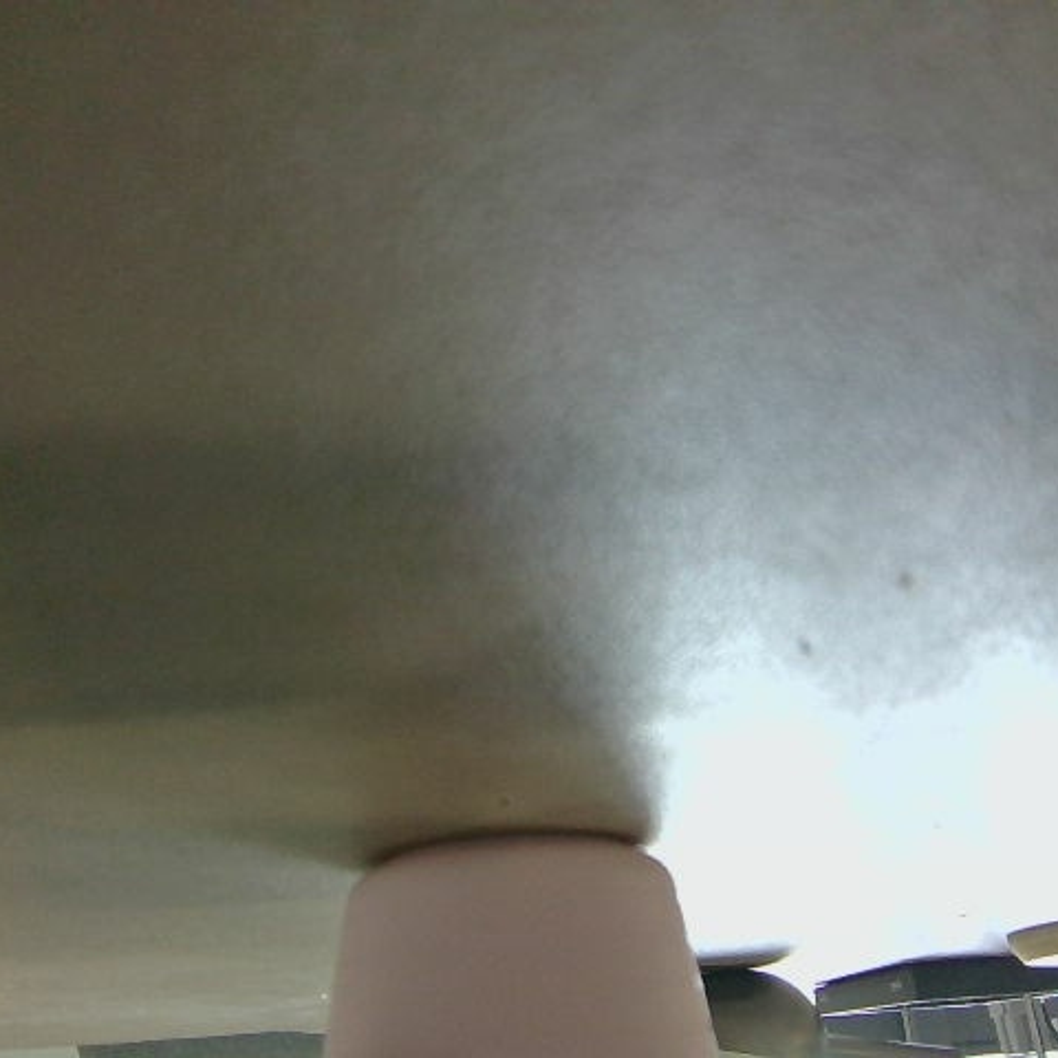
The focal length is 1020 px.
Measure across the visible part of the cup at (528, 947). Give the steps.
Physical size ≈ 5.6 cm
Endpoints: (340, 947), (688, 947)
Apparent size = 688 - 340 = 348 px
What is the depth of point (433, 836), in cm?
15.8
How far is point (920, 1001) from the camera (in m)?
0.58
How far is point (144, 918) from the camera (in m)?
0.21
